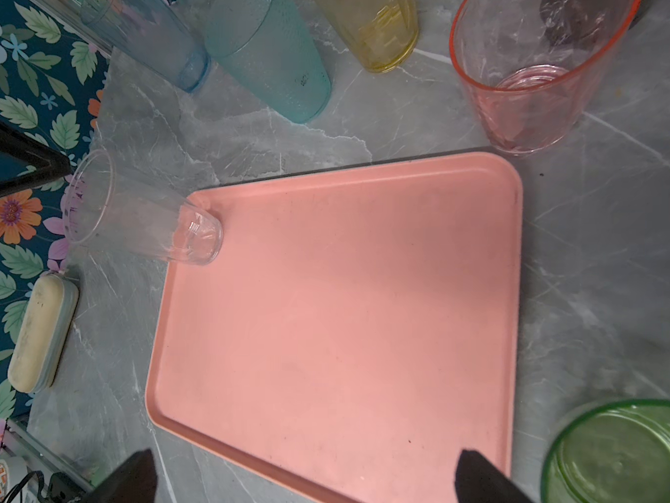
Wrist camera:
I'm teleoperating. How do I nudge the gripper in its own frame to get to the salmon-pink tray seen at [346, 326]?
right 1.7 inches, then down 3.1 inches, then forward 7.3 inches
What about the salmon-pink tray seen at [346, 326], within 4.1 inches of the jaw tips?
no
